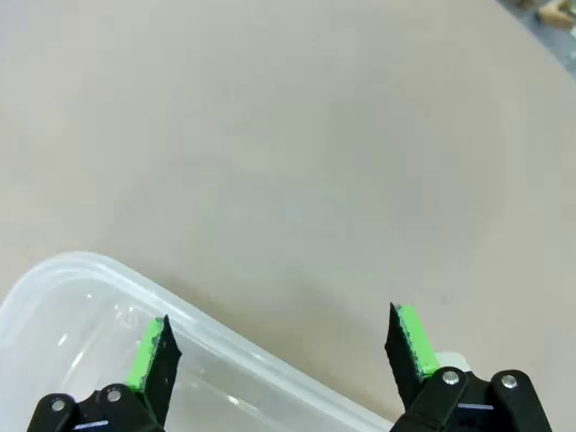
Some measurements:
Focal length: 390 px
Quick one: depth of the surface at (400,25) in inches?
11.6
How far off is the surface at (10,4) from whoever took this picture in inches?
9.4
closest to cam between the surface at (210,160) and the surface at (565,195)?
surface at (210,160)
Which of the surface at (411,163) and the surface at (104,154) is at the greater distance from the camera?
surface at (411,163)
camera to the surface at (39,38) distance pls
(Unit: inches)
9.5
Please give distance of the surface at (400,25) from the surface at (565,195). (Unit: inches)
8.6
